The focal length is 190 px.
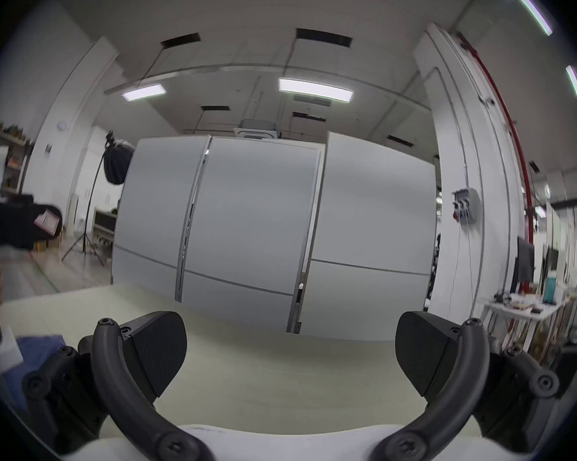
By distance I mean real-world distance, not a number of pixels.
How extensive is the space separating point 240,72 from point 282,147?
16.138ft

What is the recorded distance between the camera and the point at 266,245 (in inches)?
57.04

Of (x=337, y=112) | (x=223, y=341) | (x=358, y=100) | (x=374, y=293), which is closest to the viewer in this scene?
(x=223, y=341)

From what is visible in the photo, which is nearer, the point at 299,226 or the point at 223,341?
the point at 223,341

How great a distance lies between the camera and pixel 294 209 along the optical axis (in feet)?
4.803

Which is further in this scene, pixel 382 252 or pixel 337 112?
pixel 337 112

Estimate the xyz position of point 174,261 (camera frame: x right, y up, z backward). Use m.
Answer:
(-0.984, -0.271, -1.434)

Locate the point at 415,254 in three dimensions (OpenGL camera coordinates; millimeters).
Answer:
(1129, -221, -1428)

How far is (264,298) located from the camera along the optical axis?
4.664 ft

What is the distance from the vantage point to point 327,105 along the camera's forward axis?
17.220ft

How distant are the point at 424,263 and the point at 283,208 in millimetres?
1377

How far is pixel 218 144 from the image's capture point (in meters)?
1.515

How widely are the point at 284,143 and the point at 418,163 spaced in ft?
4.319

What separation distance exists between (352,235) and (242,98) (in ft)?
21.320

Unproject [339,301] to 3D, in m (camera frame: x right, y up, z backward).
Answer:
(0.403, -0.564, -1.398)

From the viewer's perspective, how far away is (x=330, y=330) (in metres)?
1.380

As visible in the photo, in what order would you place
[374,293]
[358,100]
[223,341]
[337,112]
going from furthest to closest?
[337,112]
[358,100]
[374,293]
[223,341]

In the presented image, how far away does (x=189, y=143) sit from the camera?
150.8cm

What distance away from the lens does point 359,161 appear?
148.0cm

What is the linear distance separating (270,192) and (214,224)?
20.76 inches

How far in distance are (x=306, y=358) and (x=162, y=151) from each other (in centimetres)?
207.8

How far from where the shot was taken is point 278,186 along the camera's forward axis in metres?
1.479

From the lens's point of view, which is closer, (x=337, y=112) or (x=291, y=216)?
(x=291, y=216)
